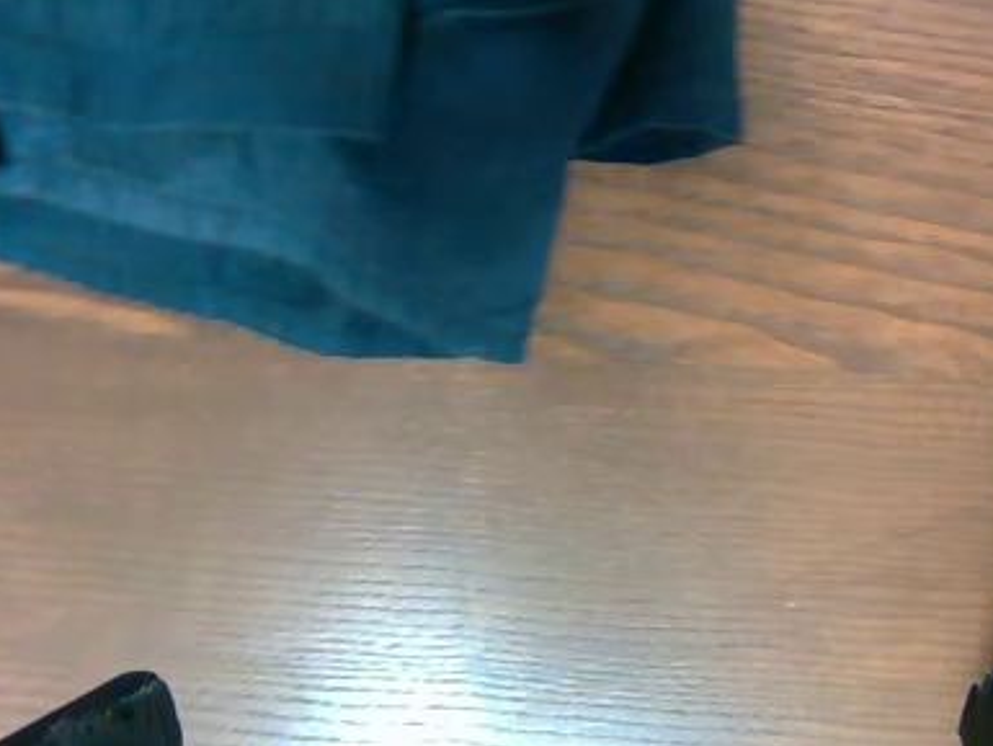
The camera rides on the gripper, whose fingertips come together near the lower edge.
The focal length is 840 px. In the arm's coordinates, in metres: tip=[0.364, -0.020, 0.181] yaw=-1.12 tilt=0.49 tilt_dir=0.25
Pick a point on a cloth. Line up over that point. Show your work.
Cloth: pixel (254, 135)
Where the gripper would land: (512, 531)
Offset right in the image ≈ -0.078 m
Offset up in the image ≈ 0.120 m
Image right, in the arm's axes = (cos(yaw), sin(yaw)) = (cos(-1.12), sin(-1.12)) = (0.436, -0.900)
Image up, in the arm's axes = (-sin(yaw), cos(yaw)) = (0.900, 0.436)
Move = offset right × image right + offset up × image up = -0.078 × (0.436, -0.900) + 0.120 × (0.900, 0.436) = (0.074, 0.123) m
Target = tip + move = (0.364, -0.020) + (0.074, 0.123) = (0.438, 0.103) m
Distance to move = √(0.074² + 0.123²) = 0.144 m
Lined up before moving (within 0.02 m)? 0.144 ≥ 0.02, so no
